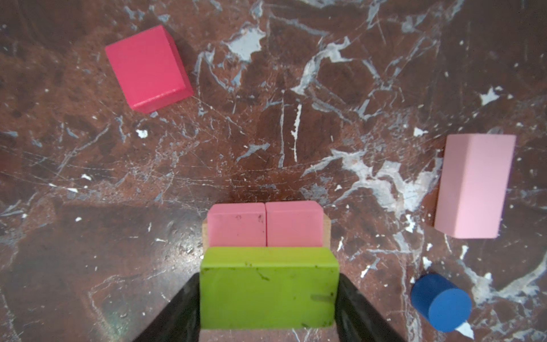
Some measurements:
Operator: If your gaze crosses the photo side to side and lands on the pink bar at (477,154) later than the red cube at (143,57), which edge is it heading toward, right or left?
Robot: right
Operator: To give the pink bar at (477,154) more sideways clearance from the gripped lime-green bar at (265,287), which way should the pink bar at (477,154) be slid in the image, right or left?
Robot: right
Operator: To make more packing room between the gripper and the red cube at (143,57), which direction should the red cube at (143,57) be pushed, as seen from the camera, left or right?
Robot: left
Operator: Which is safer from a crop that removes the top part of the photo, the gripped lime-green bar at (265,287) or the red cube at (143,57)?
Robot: the gripped lime-green bar
